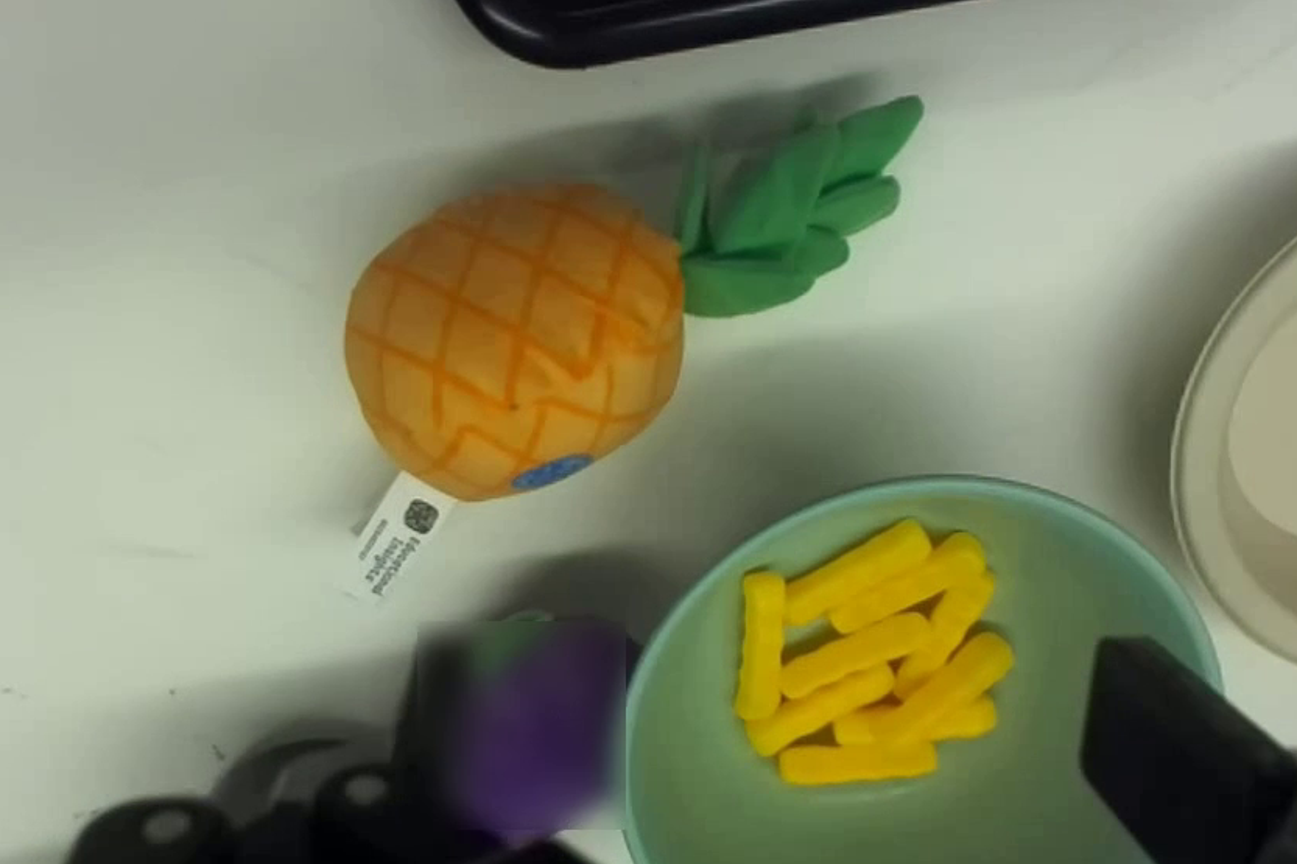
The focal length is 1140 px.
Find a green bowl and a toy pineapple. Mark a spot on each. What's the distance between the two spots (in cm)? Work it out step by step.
Green bowl: at (984, 846), depth ≈ 38.7 cm
Toy pineapple: at (514, 327), depth ≈ 29.2 cm
Gap across the image ≈ 22.3 cm
Depth gap = 38.7 - 29.2 = 9.5 cm
Total distance = √(gap across the image² + depth gap²) = √(22.3² + 9.5²) = 24.2 cm
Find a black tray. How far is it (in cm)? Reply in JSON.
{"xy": [569, 21], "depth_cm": 32.3}
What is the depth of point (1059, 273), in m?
0.363
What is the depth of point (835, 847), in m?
0.397
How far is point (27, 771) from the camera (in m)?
0.422
